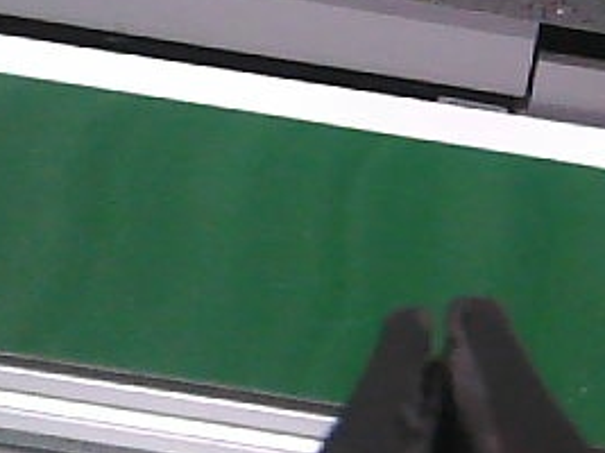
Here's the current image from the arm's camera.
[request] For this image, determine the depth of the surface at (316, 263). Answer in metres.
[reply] About 0.338 metres
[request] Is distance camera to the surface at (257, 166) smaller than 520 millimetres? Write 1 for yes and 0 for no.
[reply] 1
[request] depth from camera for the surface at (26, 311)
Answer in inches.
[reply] About 12.2 inches
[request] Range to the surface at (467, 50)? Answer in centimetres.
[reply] About 58.1 centimetres
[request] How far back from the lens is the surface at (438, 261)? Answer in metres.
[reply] About 0.343 metres
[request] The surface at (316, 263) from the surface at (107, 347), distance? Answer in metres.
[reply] About 0.067 metres
